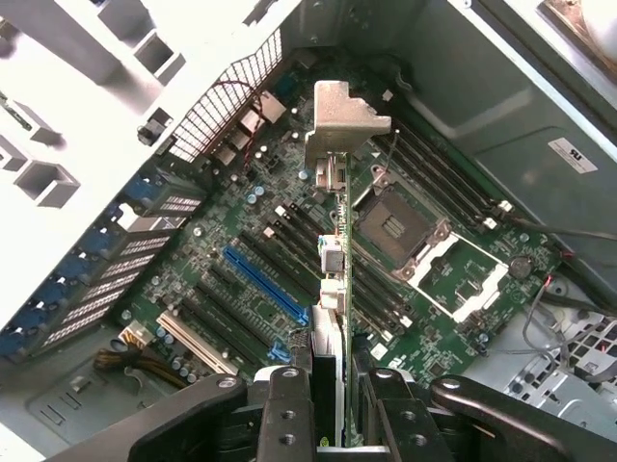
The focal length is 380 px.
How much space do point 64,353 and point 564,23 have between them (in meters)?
0.525

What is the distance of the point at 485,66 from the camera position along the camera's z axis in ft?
0.766

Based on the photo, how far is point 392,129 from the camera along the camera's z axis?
1.118ft

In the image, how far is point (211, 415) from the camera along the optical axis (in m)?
0.094

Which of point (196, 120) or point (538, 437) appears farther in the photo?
point (196, 120)

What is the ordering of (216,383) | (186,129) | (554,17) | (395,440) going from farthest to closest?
(554,17) > (186,129) > (216,383) > (395,440)

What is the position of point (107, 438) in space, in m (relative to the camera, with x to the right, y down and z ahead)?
(-0.041, 0.042, 0.078)

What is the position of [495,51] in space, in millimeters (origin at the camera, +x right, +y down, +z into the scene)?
(107, -105, 214)

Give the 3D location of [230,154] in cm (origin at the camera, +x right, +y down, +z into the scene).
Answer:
(-6.5, -7.0, 32.4)

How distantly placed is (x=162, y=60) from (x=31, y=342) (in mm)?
243

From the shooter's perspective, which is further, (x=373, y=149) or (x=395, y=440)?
(x=373, y=149)

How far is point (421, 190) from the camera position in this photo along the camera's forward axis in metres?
0.346

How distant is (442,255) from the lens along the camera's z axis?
335mm

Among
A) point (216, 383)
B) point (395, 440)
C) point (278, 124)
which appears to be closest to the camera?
point (395, 440)

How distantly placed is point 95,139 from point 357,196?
9.74 inches

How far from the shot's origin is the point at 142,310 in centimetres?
34.3

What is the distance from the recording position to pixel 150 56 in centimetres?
32.2

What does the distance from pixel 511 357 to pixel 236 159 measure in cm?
32.5

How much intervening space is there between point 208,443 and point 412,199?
29.0cm

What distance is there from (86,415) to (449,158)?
344 millimetres

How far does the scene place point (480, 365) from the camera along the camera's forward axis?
37.0cm

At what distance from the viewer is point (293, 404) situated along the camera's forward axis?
0.299ft

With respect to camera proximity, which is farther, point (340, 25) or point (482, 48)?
point (340, 25)
